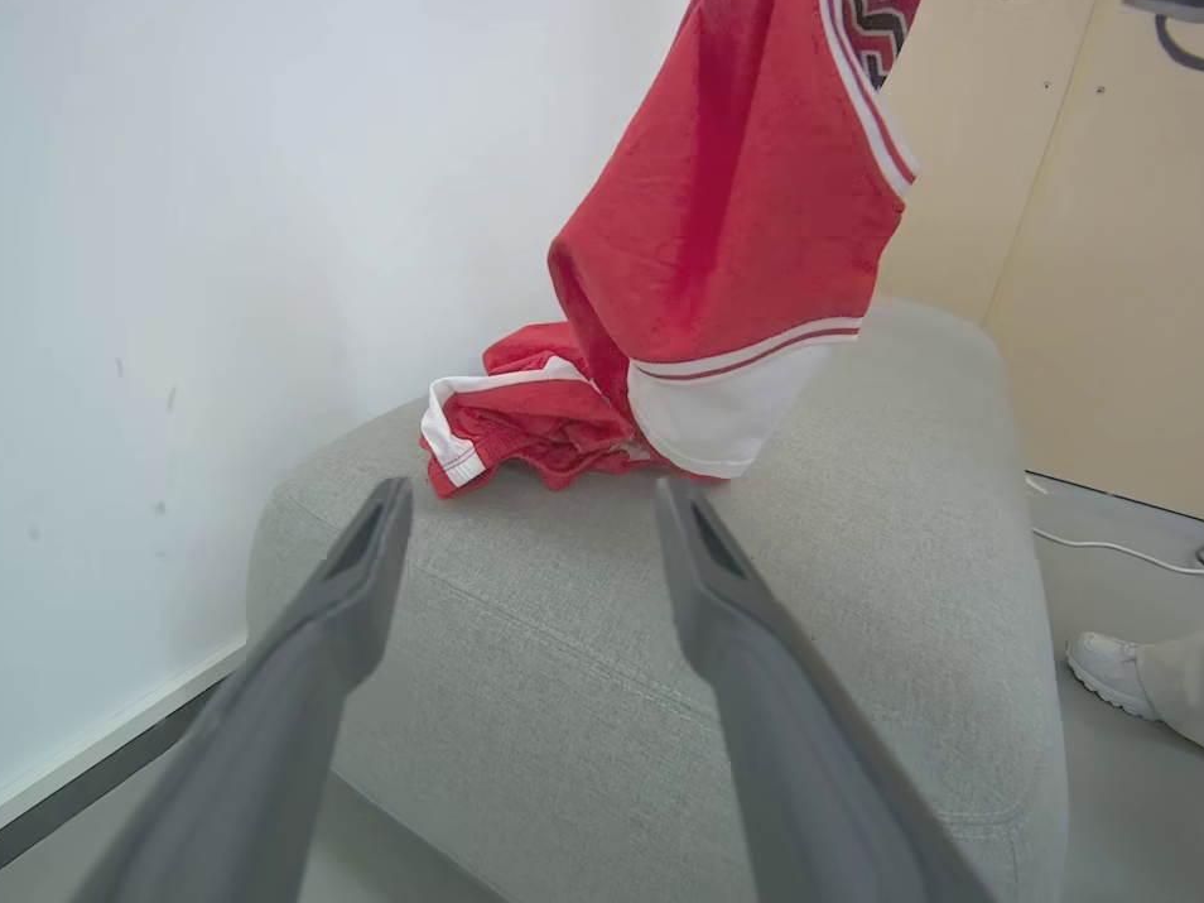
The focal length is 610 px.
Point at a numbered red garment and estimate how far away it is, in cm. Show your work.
Location: (716, 248)
Edges: (594, 186), (835, 349)
Span in pixels = sqrt((835 - 594)**2 + (349 - 186)**2) = 291 px
True span ~ 14.4 cm
Distance from the camera = focal length * true span / span in pixels = 610 * 14.4 / 291 = 30.2 cm
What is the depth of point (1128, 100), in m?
1.017
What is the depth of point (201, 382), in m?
0.520
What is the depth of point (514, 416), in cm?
40.0
